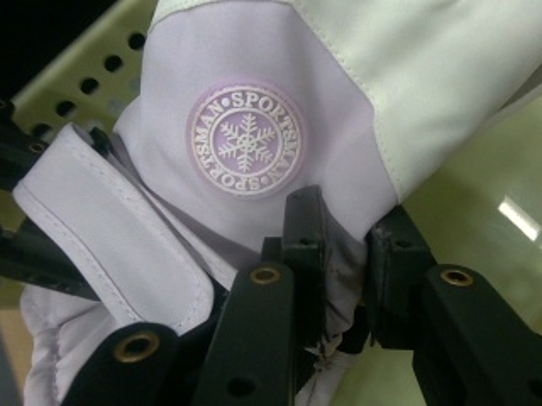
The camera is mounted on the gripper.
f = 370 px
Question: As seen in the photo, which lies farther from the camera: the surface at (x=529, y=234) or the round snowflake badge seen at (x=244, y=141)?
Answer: the surface at (x=529, y=234)

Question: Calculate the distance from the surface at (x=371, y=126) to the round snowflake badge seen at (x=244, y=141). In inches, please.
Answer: 1.2in

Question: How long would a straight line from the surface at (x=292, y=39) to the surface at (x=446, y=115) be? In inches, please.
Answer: 1.5in

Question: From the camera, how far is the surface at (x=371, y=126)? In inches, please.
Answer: 3.4in

